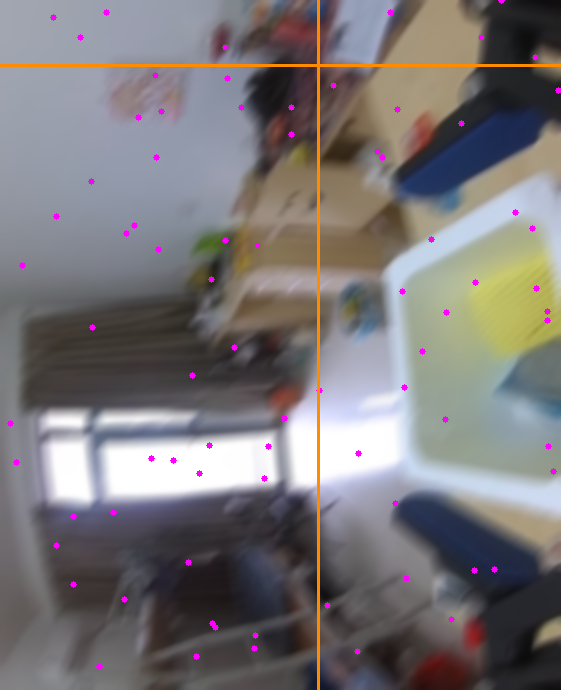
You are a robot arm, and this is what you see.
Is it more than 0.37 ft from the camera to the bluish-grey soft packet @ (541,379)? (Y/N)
Y
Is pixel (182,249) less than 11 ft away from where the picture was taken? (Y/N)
Y
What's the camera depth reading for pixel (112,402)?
approximately 10.5 ft
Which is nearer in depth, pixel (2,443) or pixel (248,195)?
pixel (248,195)
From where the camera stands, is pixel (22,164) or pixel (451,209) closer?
pixel (451,209)
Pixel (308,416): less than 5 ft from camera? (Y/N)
N
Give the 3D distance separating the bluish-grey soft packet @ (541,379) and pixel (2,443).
approximately 13.6 ft
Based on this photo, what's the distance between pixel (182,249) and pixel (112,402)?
approximately 5.6 ft
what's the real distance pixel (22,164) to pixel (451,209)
approximately 6.2 ft
